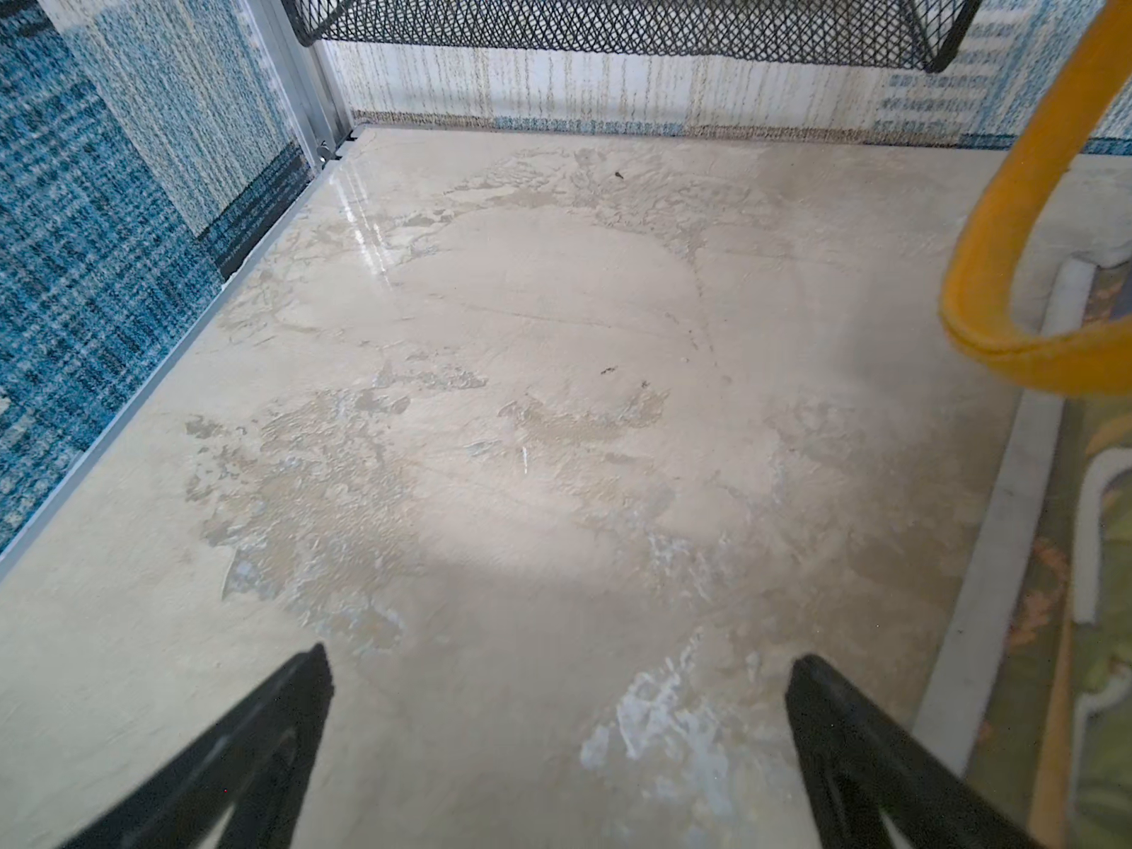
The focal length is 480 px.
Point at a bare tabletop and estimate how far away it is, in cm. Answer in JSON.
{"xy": [494, 368], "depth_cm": 23.0}
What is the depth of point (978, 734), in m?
0.13
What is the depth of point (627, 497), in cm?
18.7
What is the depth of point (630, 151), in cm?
34.2
